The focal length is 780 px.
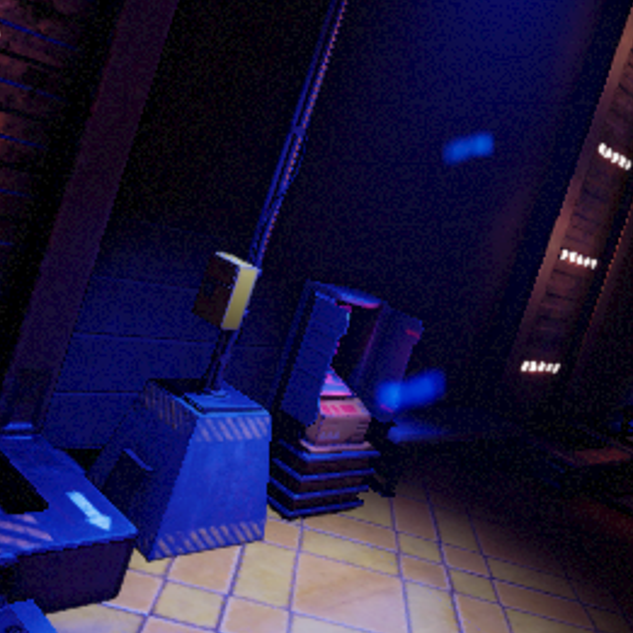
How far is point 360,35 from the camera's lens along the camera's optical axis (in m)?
7.35

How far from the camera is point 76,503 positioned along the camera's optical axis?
214 inches

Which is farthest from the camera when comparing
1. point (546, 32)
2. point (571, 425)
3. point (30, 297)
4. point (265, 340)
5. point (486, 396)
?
point (571, 425)

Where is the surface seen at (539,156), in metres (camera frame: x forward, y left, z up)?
(10.05, -3.05, 2.19)

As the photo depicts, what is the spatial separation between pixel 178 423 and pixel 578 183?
6719mm

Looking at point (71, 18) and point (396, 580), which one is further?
point (396, 580)

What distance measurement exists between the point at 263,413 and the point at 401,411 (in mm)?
2666

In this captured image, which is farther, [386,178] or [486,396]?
[486,396]

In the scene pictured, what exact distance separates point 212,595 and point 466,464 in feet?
16.0

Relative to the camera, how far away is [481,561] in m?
7.31

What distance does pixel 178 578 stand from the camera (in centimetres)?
574

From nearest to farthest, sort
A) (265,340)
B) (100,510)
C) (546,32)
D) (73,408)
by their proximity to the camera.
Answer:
(100,510), (73,408), (265,340), (546,32)

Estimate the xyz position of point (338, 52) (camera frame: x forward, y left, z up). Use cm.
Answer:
(726, -23, 253)

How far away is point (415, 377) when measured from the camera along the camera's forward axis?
9.92 meters

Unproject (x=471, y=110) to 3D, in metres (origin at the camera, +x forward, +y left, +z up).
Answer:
(8.80, -1.85, 2.44)

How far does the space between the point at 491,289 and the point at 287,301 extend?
358 cm

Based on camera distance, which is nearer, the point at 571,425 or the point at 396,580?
the point at 396,580

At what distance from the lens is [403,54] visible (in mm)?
7800

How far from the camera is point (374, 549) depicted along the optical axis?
22.8 ft

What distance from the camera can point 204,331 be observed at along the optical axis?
24.5 feet

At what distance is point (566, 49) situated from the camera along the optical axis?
31.5 feet

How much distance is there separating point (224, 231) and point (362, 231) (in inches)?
69.1

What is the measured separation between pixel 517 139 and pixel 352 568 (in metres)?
5.77
